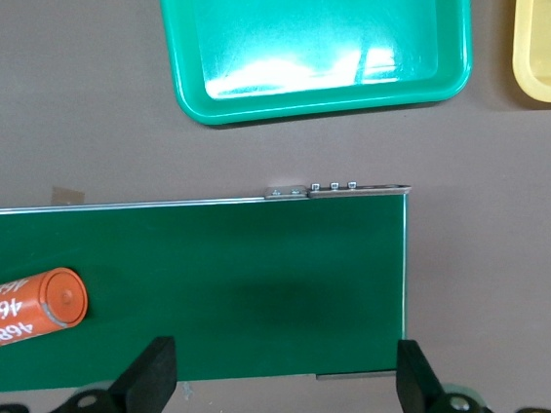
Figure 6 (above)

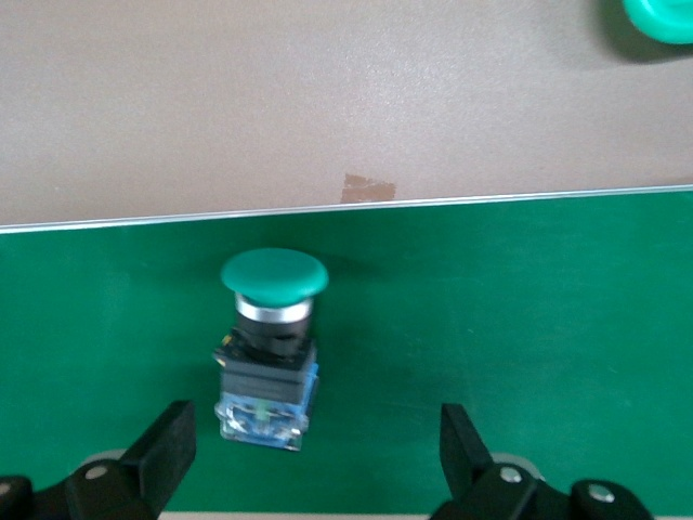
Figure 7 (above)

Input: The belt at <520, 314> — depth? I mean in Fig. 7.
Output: About 0.175 m.
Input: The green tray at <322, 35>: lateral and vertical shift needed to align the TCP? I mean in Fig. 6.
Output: 0.020 m to the right / 0.195 m up.
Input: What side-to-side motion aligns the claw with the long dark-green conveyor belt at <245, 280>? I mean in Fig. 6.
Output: 0.043 m to the left.
